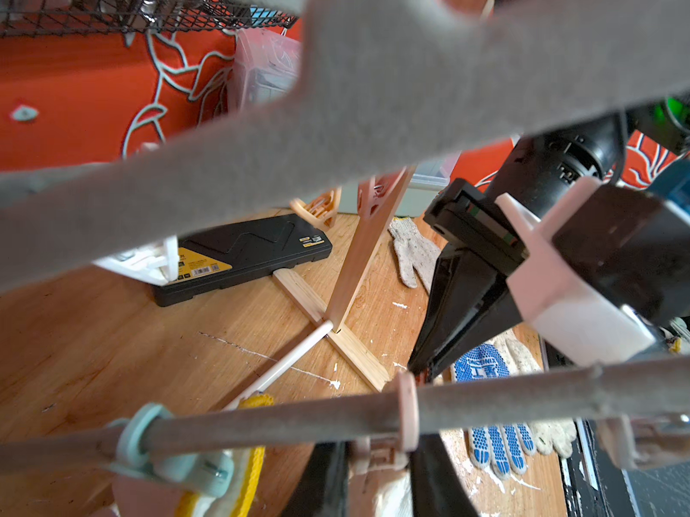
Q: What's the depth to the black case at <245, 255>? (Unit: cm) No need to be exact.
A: 43 cm
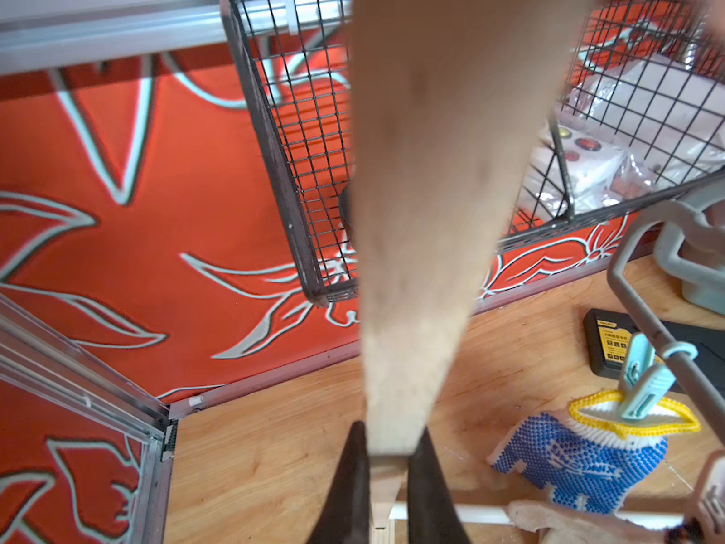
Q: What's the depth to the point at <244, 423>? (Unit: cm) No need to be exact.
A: 41 cm
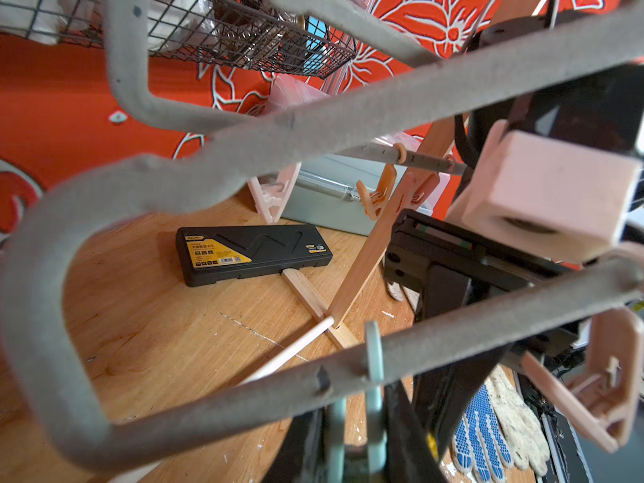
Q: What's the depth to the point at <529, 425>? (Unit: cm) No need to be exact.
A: 44 cm
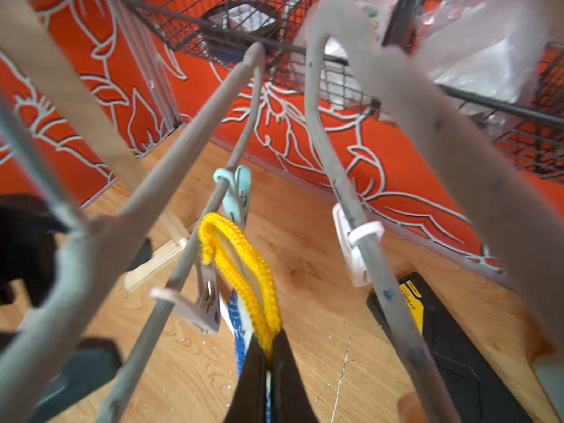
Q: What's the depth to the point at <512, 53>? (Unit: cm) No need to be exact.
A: 13 cm
